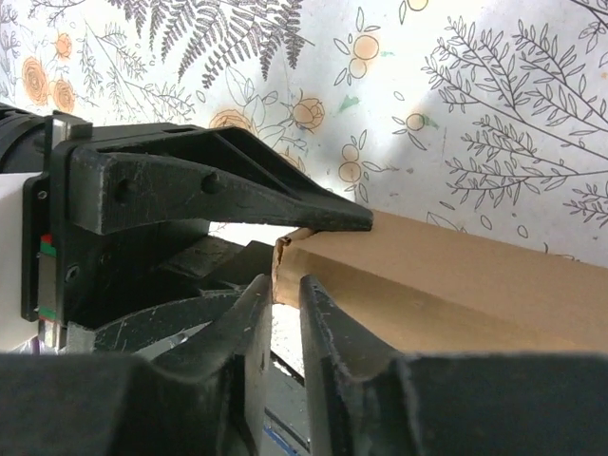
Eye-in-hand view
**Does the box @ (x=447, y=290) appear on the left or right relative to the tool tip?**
Right!

